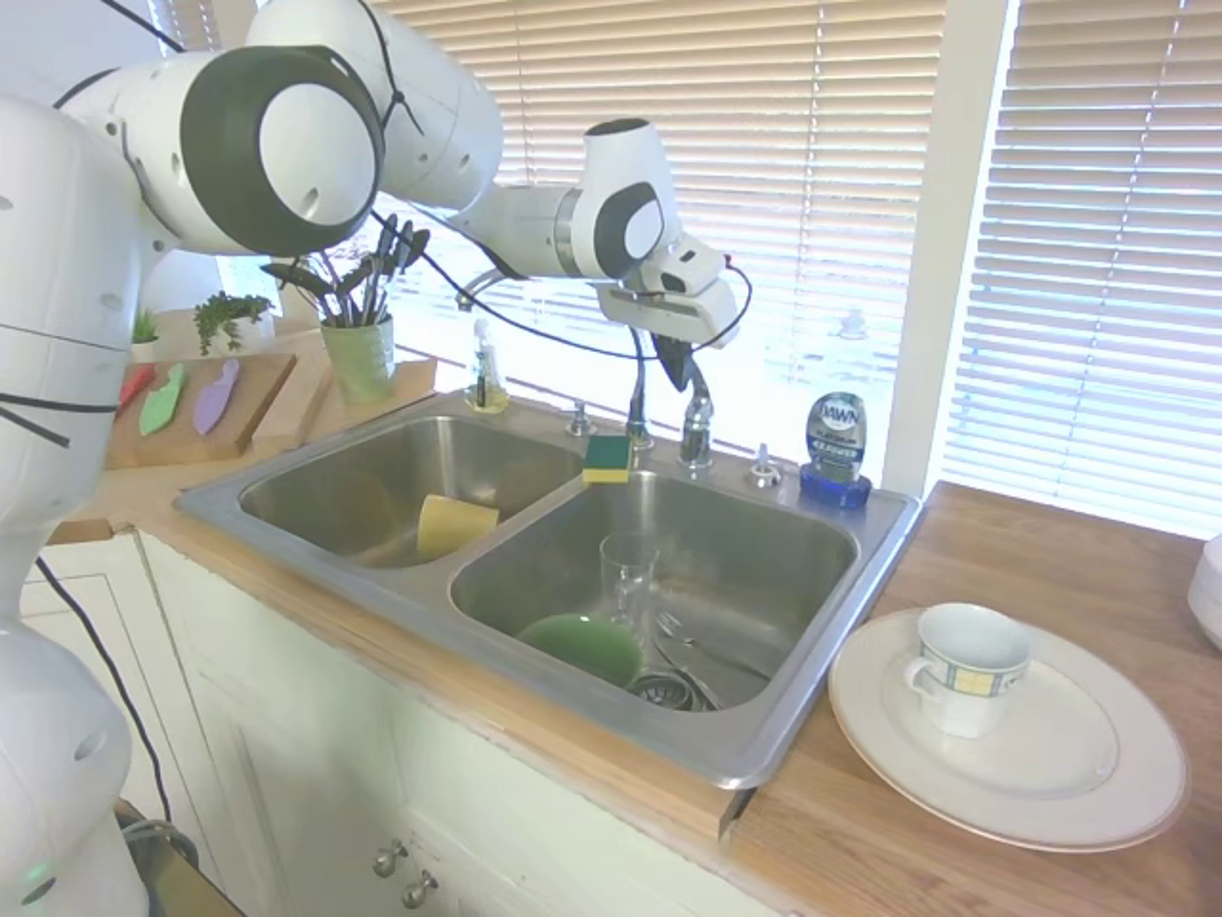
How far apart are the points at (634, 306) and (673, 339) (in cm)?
6.1
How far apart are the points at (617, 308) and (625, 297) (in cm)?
2.6
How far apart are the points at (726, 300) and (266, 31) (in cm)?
51.5
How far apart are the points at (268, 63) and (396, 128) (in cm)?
12.7
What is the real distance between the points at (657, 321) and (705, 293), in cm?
9.7
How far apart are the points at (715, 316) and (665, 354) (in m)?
0.14
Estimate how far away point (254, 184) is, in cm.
36.3
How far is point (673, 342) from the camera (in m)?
0.92
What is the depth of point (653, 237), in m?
0.75
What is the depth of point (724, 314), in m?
0.83
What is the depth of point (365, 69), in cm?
45.3
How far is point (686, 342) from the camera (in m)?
0.92
